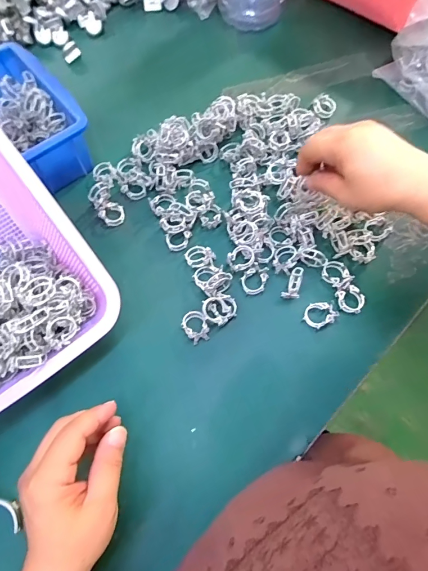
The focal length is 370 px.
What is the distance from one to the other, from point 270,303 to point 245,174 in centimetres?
16.7

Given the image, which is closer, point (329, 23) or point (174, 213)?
point (174, 213)

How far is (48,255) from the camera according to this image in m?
0.363

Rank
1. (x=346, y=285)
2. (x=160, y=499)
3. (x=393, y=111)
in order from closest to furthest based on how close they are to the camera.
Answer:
1. (x=160, y=499)
2. (x=346, y=285)
3. (x=393, y=111)

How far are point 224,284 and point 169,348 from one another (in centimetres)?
9.1

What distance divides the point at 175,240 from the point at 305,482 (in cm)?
27.3

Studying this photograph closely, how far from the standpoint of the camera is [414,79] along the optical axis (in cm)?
50.3

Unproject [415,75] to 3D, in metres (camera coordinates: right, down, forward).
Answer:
(0.260, -0.270, 0.503)

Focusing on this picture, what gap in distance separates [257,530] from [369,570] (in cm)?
8.2

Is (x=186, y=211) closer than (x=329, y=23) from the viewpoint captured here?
Yes

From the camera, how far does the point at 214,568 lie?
0.798ft

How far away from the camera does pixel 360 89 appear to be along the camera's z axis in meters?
0.516

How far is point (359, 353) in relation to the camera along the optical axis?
373 millimetres

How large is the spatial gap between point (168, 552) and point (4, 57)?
0.574 meters

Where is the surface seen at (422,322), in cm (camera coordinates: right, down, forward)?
(60.7, 11.3, 109.4)

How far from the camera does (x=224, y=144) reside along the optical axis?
1.565 ft

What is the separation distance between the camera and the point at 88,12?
0.569 metres

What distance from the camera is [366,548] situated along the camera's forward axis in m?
0.195

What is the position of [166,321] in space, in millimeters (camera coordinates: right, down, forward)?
(-50, 38, 375)

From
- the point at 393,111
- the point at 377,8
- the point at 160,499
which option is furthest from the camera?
the point at 377,8

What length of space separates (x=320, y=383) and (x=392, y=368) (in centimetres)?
80.0

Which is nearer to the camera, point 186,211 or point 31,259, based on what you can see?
point 31,259

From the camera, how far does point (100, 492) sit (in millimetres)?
244
